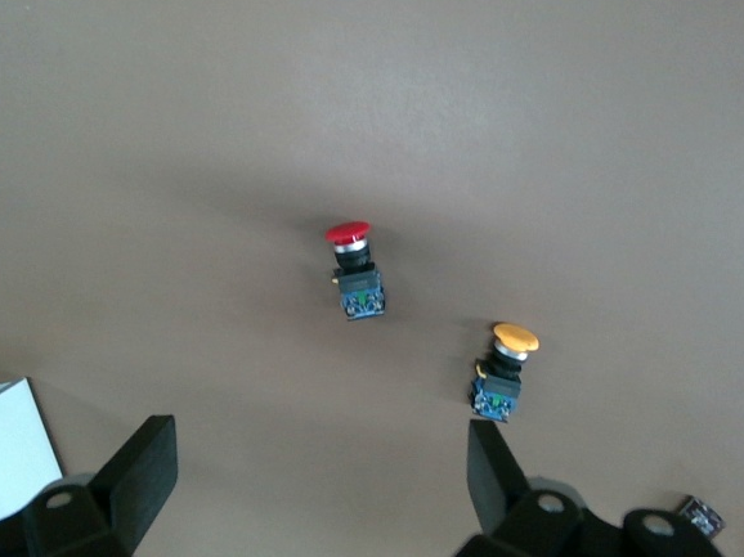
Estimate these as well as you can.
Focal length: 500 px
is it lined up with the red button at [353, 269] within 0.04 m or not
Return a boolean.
True

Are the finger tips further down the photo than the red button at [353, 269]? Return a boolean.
True

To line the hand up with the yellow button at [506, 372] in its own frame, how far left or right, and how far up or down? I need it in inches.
5.5 in to the right, 3.0 in down

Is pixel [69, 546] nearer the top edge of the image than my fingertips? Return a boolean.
False

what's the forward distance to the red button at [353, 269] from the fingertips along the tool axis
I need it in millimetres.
258 mm

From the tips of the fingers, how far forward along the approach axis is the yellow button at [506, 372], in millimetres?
256 mm

